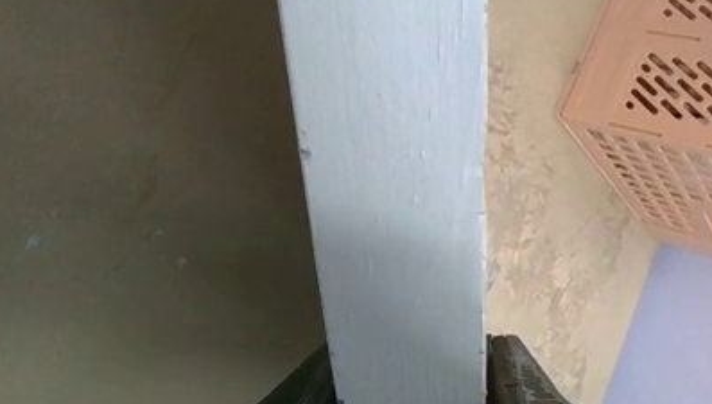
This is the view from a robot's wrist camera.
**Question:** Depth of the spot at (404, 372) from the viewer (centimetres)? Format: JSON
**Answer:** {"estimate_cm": 10.9}

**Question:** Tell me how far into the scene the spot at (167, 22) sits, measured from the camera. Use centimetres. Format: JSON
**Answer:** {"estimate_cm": 33.3}

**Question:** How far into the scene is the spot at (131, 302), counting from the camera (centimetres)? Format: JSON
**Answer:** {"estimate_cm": 35.8}

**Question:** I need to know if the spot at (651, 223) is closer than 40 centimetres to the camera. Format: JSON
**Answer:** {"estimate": false}

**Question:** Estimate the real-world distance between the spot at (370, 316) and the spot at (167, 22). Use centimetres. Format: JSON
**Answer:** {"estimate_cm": 25.7}

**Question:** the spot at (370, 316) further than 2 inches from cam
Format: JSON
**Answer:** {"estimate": true}

